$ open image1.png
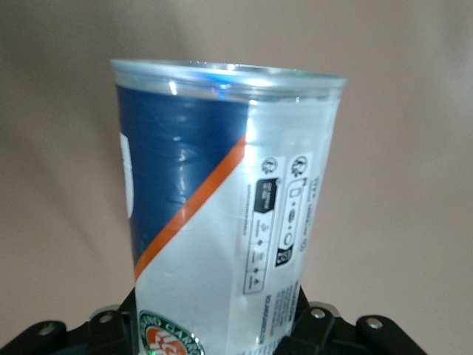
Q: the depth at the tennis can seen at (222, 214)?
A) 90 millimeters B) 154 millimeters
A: A
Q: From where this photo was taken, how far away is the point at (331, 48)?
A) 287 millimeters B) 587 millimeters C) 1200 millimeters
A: A
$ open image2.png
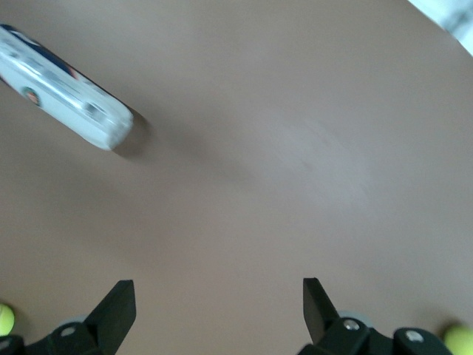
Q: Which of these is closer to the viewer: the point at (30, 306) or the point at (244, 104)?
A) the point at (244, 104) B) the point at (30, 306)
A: A
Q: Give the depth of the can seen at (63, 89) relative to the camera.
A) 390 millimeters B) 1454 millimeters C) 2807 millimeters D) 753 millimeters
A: A
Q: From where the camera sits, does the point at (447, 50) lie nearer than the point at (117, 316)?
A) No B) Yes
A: A
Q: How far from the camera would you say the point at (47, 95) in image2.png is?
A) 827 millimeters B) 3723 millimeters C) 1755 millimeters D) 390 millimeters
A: D
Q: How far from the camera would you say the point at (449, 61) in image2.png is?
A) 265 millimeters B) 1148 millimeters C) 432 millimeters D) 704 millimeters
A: C
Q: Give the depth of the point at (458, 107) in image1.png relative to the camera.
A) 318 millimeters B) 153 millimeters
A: A
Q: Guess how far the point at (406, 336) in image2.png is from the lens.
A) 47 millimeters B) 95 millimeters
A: B
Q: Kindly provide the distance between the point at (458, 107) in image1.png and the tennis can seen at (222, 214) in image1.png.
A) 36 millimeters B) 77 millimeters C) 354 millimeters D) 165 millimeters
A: C
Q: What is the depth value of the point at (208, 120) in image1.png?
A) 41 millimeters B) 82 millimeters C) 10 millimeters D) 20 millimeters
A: B
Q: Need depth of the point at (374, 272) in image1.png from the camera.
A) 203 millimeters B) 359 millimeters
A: B
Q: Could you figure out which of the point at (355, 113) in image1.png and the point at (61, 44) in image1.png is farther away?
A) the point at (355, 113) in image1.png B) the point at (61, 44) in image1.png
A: A
